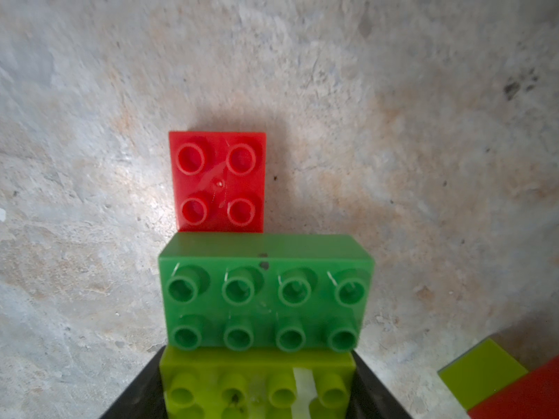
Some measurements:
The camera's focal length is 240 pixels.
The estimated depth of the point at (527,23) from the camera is ten centimetres.
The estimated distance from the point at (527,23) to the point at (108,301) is twenty-one centimetres.
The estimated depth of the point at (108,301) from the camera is eleven centimetres.
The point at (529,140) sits eleven centimetres from the camera.
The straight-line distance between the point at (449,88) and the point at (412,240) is six centimetres.
